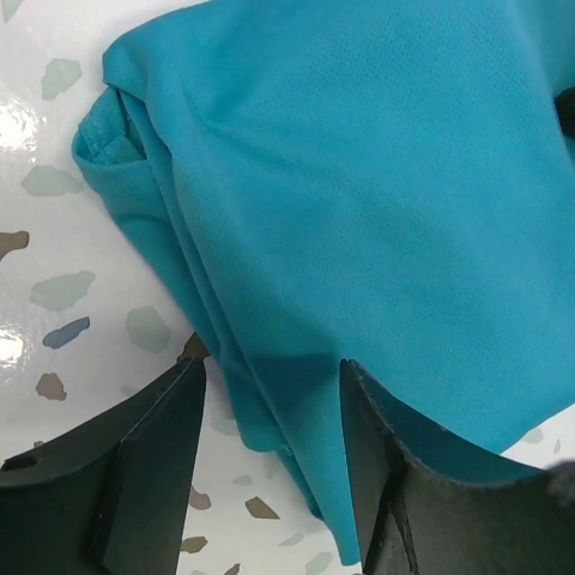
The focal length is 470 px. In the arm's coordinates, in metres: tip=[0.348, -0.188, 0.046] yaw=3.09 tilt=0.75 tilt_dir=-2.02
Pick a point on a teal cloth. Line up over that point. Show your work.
Teal cloth: pixel (345, 179)
Going straight down, the gripper lands at: (263, 360)
Offset right in the picture ≈ 0.028 m
Offset up in the picture ≈ 0.060 m
Picture right, in the arm's axes = (cos(yaw), sin(yaw)) = (cos(3.09), sin(3.09)) = (-0.999, 0.052)
Picture up, in the arm's axes = (-sin(yaw), cos(yaw)) = (-0.052, -0.999)
Move = offset right · picture right + offset up · picture up = 0.028 · (-0.999, 0.052) + 0.060 · (-0.052, -0.999) = (-0.031, -0.058) m
Goal = tip + move = (0.348, -0.188) + (-0.031, -0.058) = (0.317, -0.246) m
Distance to move = √((-0.031)² + (-0.058)²) = 0.066 m
Lined up before moving (within 0.02 m)? 0.066 ≥ 0.02, so no
